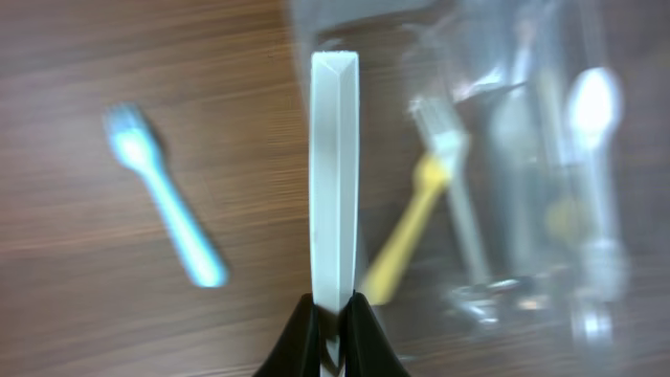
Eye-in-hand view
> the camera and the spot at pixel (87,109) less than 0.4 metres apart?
yes
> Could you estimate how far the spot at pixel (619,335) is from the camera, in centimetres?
The camera is separated from the spot at pixel (619,335) by 32.6 centimetres.
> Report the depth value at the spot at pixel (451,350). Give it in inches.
In camera coordinates, the spot at pixel (451,350) has a depth of 12.1 inches.
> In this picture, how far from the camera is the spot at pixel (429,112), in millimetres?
The z-distance from the camera to the spot at pixel (429,112) is 285 millimetres.
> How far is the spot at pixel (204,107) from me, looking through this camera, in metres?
The spot at pixel (204,107) lies at roughly 0.265 metres from the camera.
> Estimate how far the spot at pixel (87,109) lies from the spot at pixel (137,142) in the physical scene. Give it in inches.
The straight-line distance between the spot at pixel (137,142) and the spot at pixel (87,109) is 1.8 inches.
